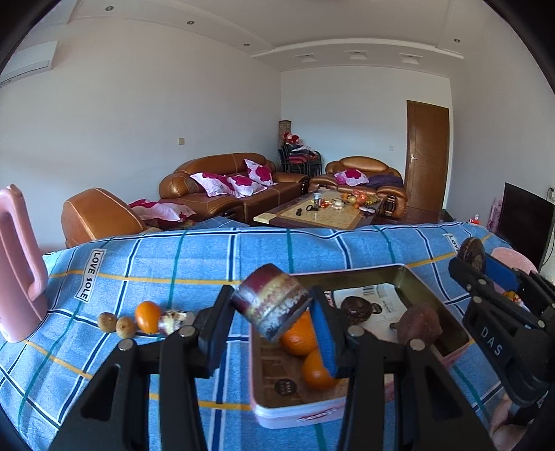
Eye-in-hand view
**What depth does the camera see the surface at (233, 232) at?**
309 millimeters

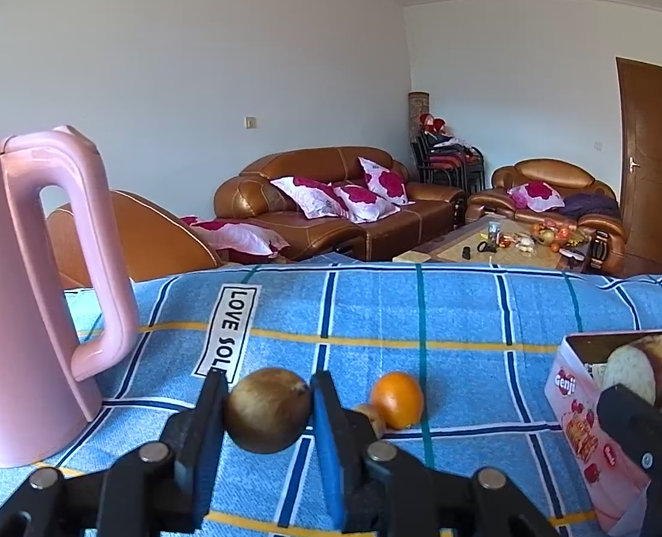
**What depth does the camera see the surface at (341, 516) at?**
62 millimeters

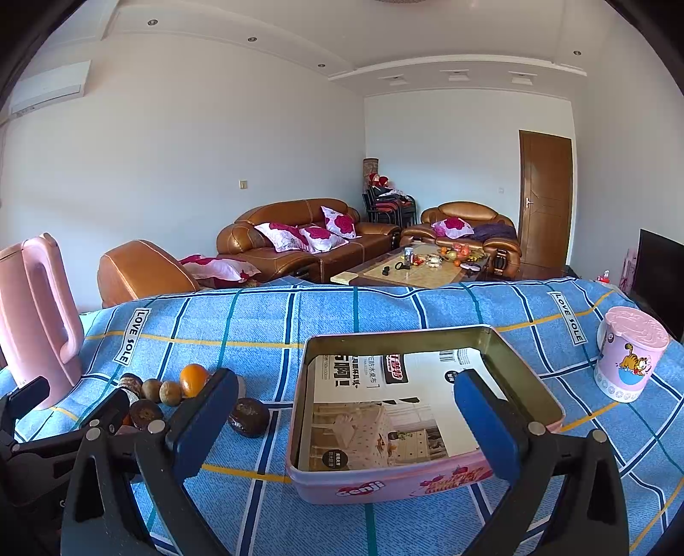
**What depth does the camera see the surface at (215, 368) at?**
268 millimeters

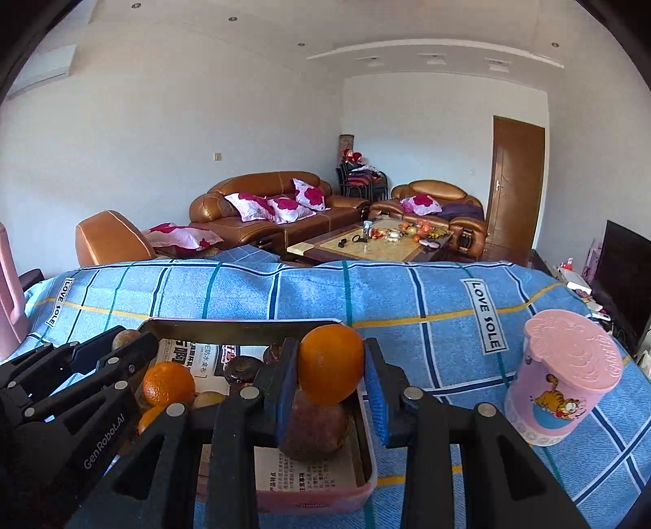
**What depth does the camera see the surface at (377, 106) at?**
3485 millimeters

